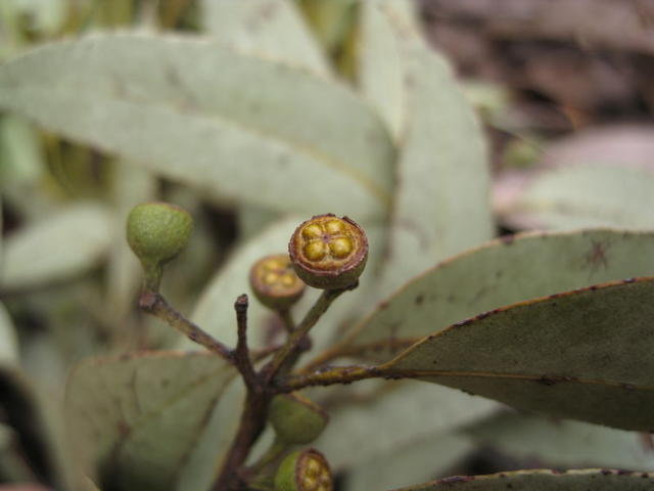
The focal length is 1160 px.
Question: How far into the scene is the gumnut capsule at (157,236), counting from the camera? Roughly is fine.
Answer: I'd say 11 centimeters.

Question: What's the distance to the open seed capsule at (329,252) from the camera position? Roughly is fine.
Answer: Roughly 10 centimeters.

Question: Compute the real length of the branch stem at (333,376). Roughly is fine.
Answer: About 1 centimeter.

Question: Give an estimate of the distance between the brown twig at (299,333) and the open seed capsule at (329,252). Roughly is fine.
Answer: That's roughly 1 centimeter.

